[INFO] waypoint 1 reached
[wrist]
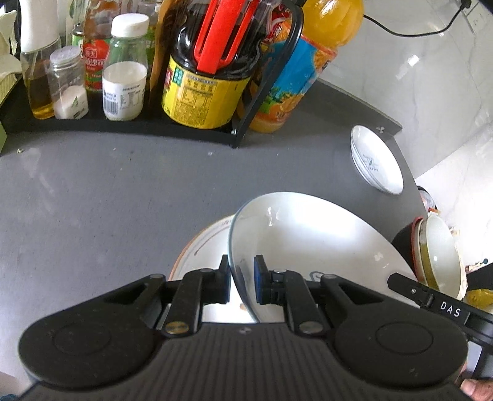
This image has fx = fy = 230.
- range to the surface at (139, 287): 8.1cm.
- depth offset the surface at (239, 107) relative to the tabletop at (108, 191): 6.6cm.
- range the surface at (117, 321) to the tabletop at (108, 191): 20.0cm.
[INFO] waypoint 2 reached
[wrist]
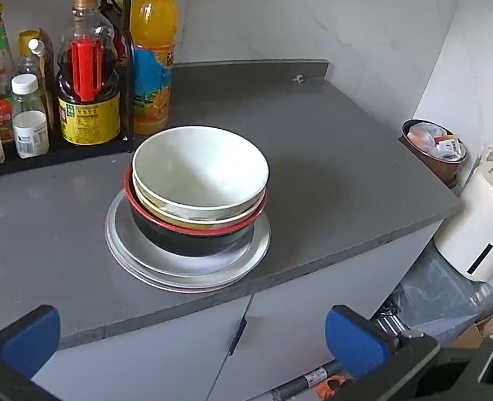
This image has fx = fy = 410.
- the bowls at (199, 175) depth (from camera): 52.7cm.
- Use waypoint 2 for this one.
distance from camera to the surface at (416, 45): 117.6cm.
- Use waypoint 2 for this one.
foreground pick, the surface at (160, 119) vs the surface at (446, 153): The surface at (160, 119).
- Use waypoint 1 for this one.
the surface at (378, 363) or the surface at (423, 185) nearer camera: The surface at (378, 363).
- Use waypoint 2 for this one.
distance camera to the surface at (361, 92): 119.7cm.
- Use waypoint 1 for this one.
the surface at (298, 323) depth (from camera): 6.1cm.
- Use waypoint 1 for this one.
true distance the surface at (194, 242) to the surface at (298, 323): 14.9cm.
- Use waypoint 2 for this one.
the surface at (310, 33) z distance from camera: 94.9cm.
